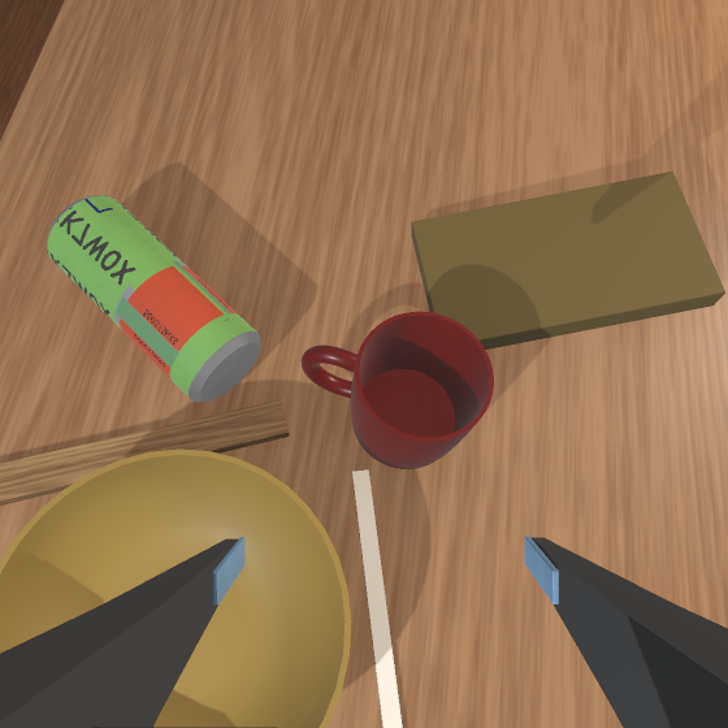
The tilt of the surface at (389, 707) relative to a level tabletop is 1°.
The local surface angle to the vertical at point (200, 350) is 72°.
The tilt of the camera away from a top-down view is 24°.
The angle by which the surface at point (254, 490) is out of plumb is 26°.
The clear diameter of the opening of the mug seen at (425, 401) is 67 mm.
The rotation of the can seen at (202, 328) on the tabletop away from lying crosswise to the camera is 43°.
